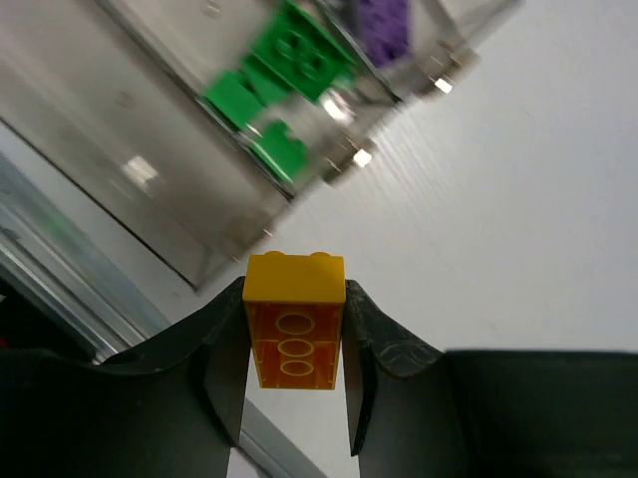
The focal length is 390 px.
[request] Please compare the spot at pixel (136,179) and the spot at pixel (410,18) and say which is nearer to the camera.
[reply] spot at pixel (410,18)
[request] Which one is deeper in the image, the spot at pixel (123,128) or the spot at pixel (367,223)?
[reply] spot at pixel (367,223)
[request] Tell me the distance from the viewpoint to the spot at pixel (47,345). Use cm. No need to be exact. Leave out the unit.
[reply] 29
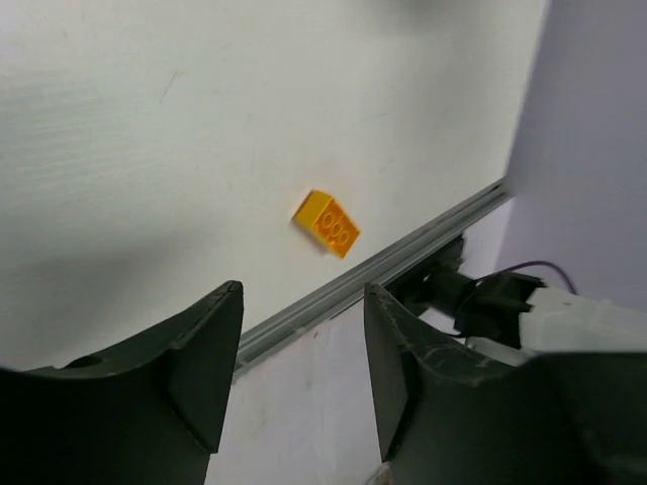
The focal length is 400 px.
[request] Please compare the spot at pixel (591,185) and the spot at pixel (276,61) and say which is nearer to the camera.
[reply] spot at pixel (276,61)
[request] Which one is deeper in the image, the spot at pixel (412,306) or the spot at pixel (632,299)?
[reply] spot at pixel (632,299)
[request] Tell me the distance from the viewpoint to the spot at pixel (126,318). Use cm. No need to be exact. Leave out the unit.
[reply] 25
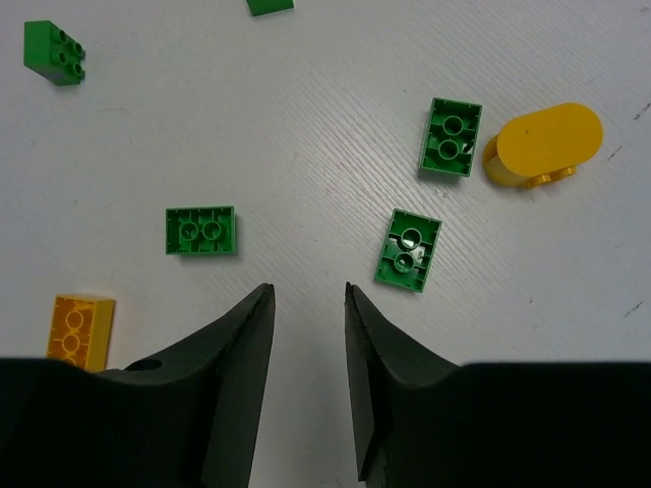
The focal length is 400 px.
[request] Which one is deeper in the image, the spot at pixel (151,39) or the spot at pixel (421,247)?
[reply] spot at pixel (151,39)
[request] Tell me the distance from the viewpoint to the spot at pixel (554,192). Use cm. No need to be exact. Leave out the unit.
[reply] 27
